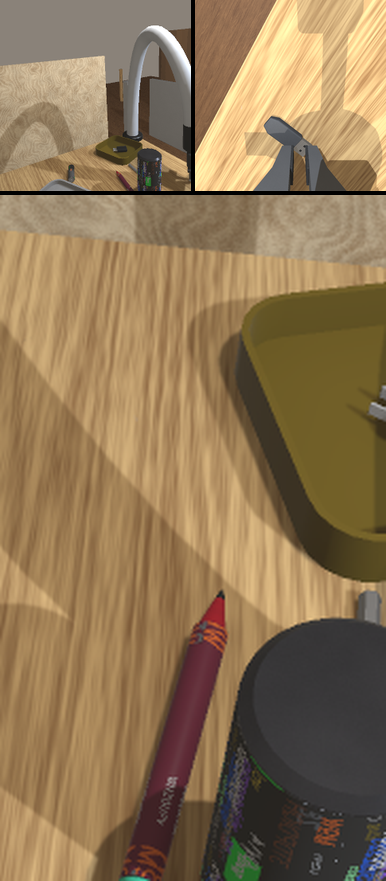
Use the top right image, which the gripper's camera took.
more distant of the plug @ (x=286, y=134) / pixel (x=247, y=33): pixel (x=247, y=33)
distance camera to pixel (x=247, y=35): 82 cm
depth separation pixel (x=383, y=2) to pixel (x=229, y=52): 74 cm
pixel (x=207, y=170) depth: 15 cm
